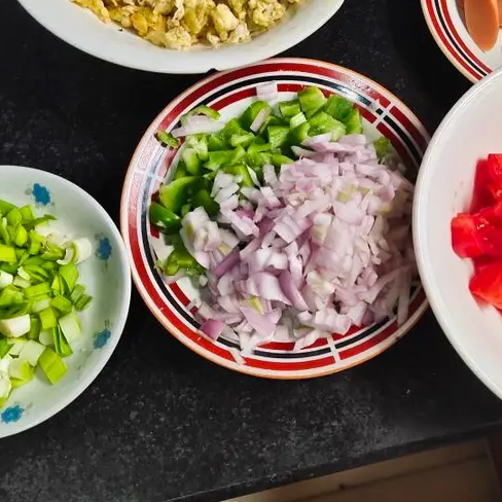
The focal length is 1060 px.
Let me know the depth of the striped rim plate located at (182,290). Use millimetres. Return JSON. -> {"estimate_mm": 599}
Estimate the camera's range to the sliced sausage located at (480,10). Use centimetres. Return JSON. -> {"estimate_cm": 64.5}
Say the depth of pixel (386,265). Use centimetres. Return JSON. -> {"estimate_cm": 59.9}
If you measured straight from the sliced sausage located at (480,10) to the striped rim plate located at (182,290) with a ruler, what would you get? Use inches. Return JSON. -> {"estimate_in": 9.7}
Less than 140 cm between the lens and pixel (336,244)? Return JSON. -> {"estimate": true}
